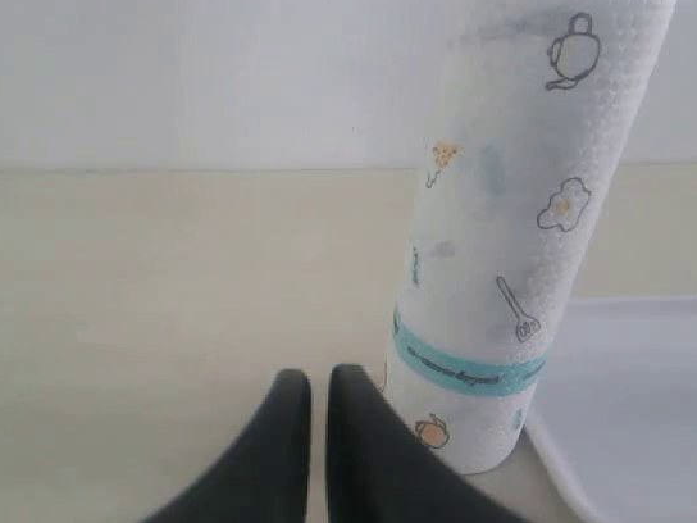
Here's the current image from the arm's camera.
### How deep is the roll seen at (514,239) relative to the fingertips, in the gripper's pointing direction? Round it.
approx. 15 centimeters

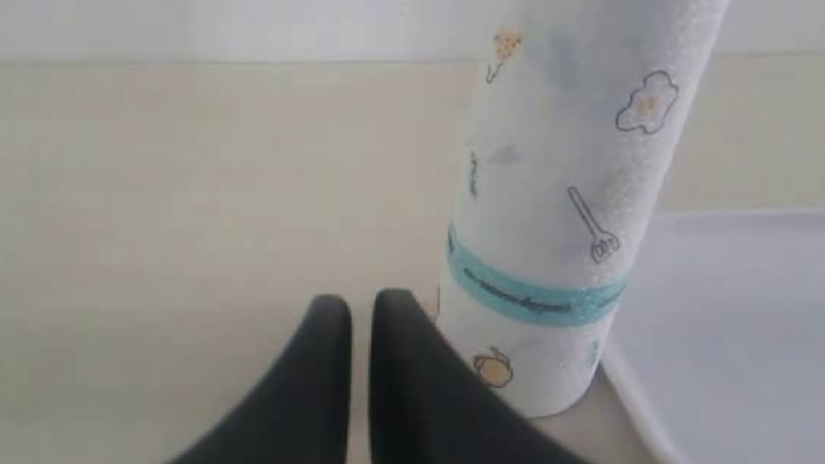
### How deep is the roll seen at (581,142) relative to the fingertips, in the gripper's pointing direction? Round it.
approx. 15 centimeters

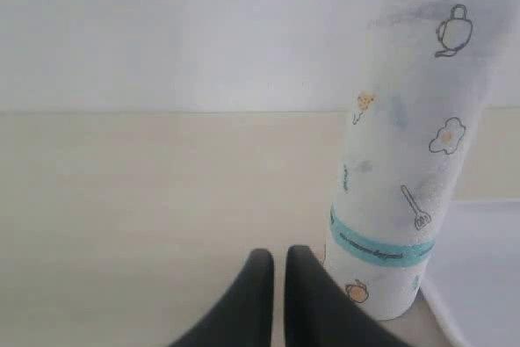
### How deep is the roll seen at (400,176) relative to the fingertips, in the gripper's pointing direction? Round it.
approx. 15 centimeters

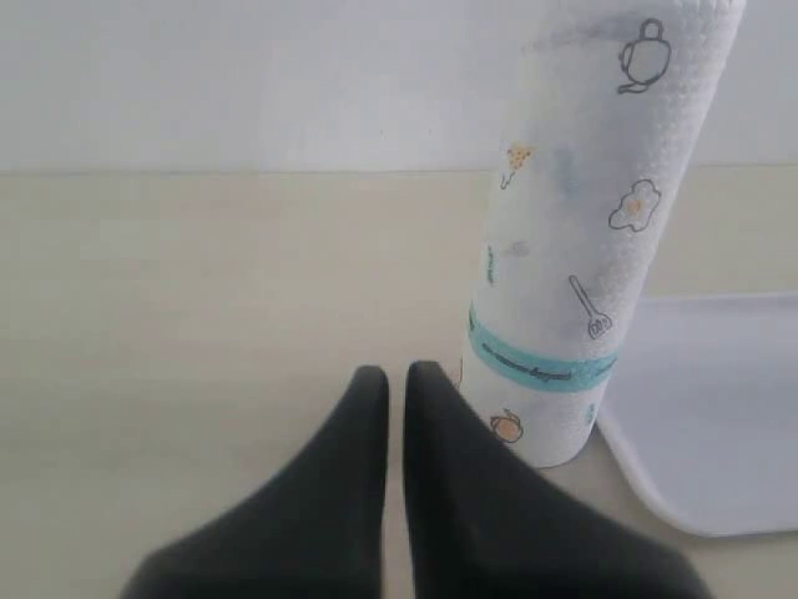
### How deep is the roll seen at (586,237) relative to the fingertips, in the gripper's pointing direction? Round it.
approx. 15 centimeters

